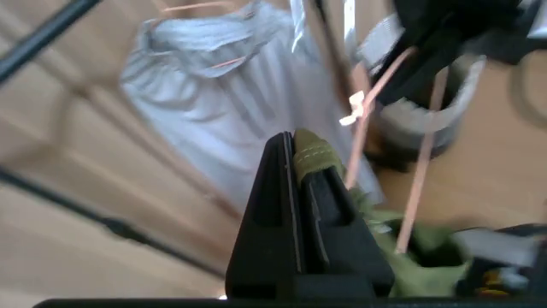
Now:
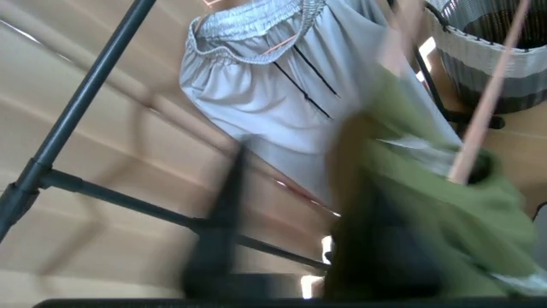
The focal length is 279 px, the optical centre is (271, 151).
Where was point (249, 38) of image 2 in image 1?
[200, 51]
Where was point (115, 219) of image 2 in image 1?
[11, 210]
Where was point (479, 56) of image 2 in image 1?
[395, 111]
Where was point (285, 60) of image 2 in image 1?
[228, 78]
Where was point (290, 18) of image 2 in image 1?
[240, 41]
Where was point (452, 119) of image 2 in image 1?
[371, 158]
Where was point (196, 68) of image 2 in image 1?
[141, 66]
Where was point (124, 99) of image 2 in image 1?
[53, 82]
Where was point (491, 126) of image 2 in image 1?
[399, 170]
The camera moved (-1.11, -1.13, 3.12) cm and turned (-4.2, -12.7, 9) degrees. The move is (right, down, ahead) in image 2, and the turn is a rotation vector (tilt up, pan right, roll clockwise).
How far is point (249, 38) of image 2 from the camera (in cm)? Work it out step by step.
Match in image 1: (200, 51)
Lens distortion: small
Without the rotation = (200, 51) rotated by (4.2, 12.7, -9) degrees = (246, 39)
Disparity in x = 246 - 249 = -3 px, too small to triangulate
Depth by eye: about 52.3 cm
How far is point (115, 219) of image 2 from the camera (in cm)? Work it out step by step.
Match in image 1: (11, 210)
Lens distortion: small
Without the rotation = (11, 210) rotated by (4.2, 12.7, -9) degrees = (119, 211)
Disparity in y = 211 - 219 = -8 px, too small to triangulate
Depth by eye: about 68.4 cm
